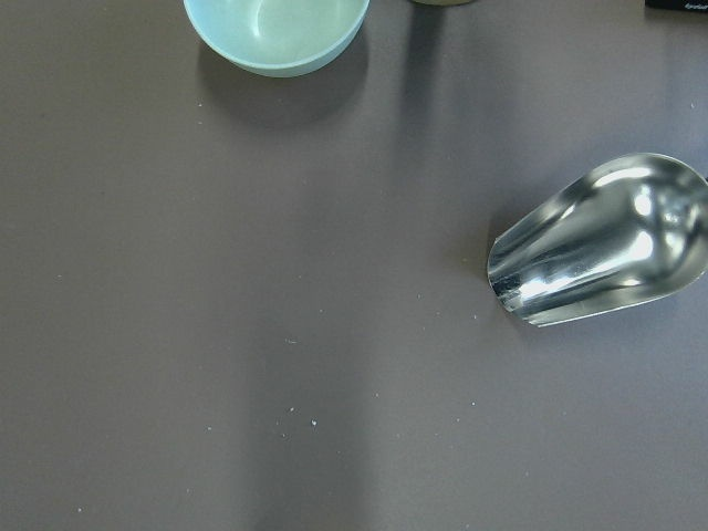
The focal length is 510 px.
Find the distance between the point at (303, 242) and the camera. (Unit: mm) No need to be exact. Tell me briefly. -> That's 393 millimeters.
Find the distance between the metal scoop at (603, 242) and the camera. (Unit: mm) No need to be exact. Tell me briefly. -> That's 353 millimeters.
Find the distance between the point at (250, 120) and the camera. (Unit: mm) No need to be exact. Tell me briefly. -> That's 404 millimeters.
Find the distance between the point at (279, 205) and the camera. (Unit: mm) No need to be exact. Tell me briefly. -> That's 397 millimeters.
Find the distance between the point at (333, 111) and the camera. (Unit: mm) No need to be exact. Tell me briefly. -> That's 399 millimeters.
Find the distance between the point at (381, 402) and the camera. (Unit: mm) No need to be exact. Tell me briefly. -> That's 379 millimeters.
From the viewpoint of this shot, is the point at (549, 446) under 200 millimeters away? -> No.
